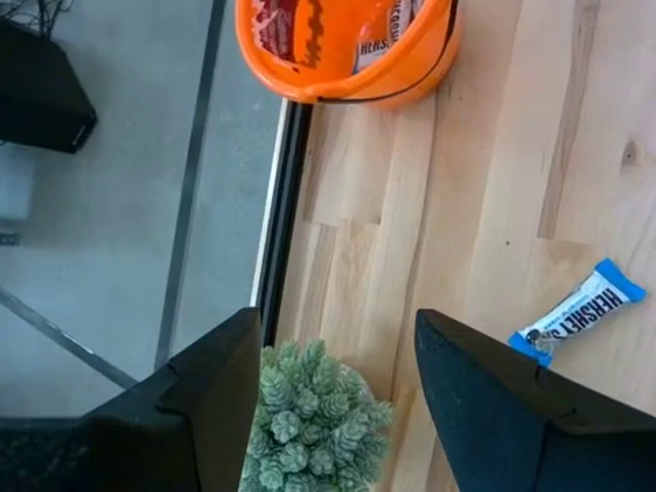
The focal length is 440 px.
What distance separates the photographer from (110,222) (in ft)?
6.710

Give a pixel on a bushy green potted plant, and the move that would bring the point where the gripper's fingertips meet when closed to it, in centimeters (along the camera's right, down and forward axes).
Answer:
(316, 418), offset (-1.2, 11.0, 22.3)

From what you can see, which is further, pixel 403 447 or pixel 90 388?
pixel 90 388

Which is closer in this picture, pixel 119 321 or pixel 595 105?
pixel 595 105

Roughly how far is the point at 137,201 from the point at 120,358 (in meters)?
0.730

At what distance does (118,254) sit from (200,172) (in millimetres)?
640

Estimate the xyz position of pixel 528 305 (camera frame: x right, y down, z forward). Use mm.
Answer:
(157, 47, 358)

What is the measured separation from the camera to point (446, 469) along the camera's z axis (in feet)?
1.265

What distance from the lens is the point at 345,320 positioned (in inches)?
17.30

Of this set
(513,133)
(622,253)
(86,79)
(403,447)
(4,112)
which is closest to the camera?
(622,253)

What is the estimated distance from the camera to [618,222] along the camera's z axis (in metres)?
0.330

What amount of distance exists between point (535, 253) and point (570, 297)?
4.2cm

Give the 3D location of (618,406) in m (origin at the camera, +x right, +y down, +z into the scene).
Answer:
(0.041, 0.023, 0.064)

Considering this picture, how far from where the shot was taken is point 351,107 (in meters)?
0.442

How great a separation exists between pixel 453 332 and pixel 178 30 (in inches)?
81.65

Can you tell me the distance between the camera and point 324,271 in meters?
0.453

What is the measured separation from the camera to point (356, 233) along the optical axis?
1.430 feet

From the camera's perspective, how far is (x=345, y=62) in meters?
0.430
